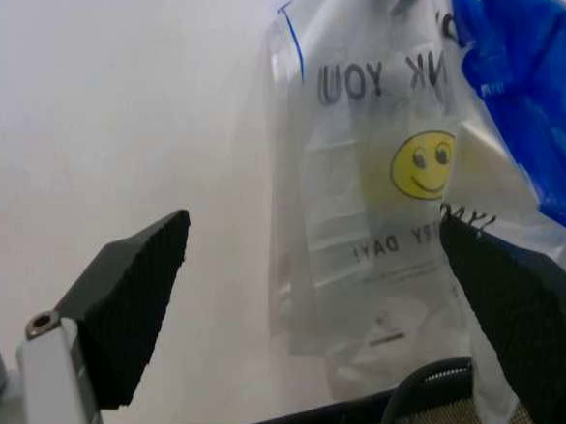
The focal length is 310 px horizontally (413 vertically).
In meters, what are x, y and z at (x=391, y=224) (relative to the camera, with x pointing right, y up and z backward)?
(0.148, -0.013, -0.427)

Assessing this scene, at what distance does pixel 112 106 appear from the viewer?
36.7 cm

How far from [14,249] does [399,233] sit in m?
0.49

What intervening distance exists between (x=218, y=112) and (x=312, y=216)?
0.15 meters

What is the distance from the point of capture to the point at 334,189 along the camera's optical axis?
41.3 centimetres

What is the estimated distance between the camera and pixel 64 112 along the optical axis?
35.7 cm

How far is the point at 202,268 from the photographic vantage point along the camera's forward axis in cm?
43.5

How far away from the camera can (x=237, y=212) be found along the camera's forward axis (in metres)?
0.43

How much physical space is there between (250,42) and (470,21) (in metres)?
0.27

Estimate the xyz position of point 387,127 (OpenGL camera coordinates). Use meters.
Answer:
(0.136, 0.083, -0.407)

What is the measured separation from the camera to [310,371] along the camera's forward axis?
0.51 metres

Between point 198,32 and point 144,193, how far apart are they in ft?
0.53

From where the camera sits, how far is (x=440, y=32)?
0.38 metres

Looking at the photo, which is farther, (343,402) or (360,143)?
(343,402)

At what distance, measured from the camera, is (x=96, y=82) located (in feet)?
1.17

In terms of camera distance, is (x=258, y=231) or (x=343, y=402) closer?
(x=258, y=231)

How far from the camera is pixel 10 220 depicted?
1.208ft

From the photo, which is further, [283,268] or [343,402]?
[343,402]

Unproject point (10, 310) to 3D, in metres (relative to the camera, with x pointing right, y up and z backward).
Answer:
(-0.343, -0.093, -0.390)

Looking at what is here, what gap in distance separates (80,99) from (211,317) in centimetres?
26.4

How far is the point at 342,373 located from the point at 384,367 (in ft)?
0.24
